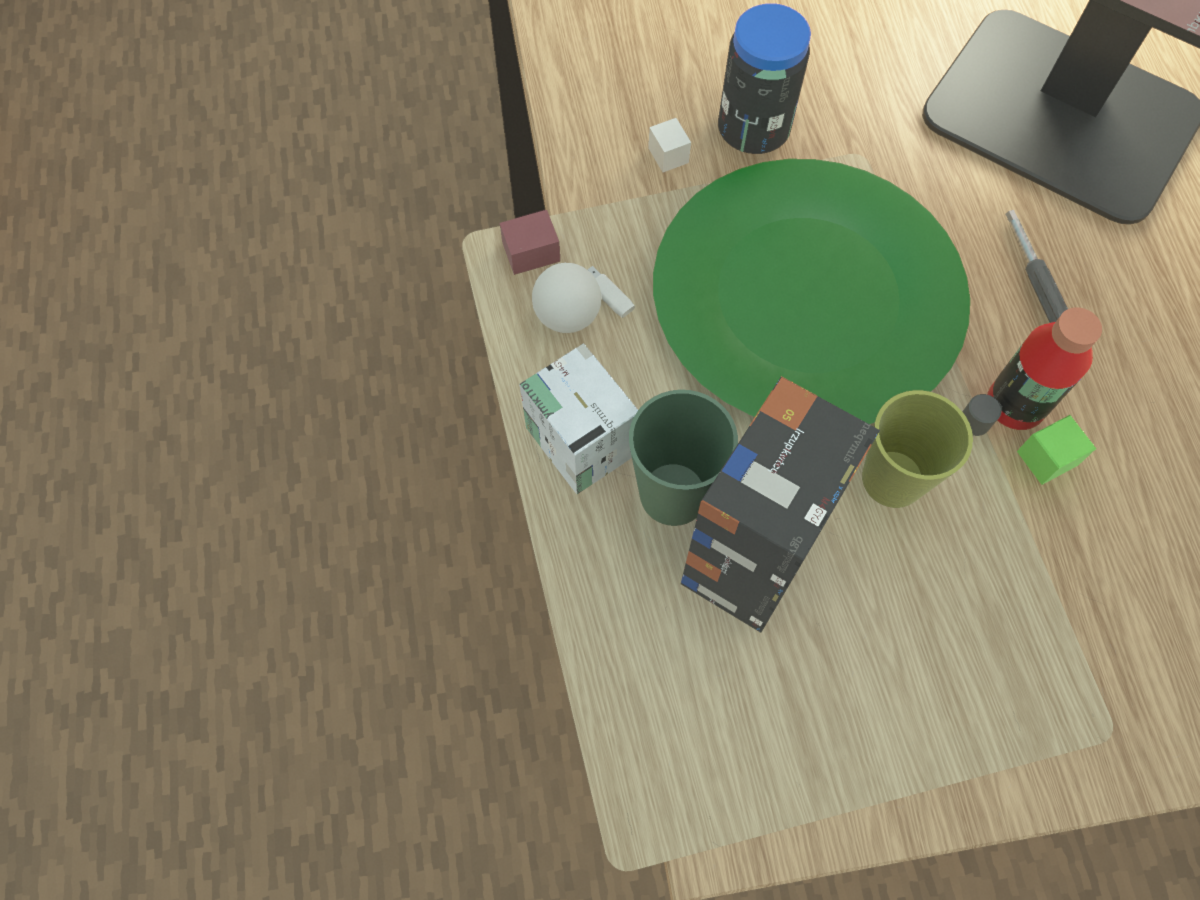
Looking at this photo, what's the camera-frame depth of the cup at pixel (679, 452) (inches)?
32.1in
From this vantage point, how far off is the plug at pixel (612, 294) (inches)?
35.0in
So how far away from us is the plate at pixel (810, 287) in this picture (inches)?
35.3in
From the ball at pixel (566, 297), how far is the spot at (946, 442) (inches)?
12.2in
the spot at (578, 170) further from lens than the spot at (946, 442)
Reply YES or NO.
YES
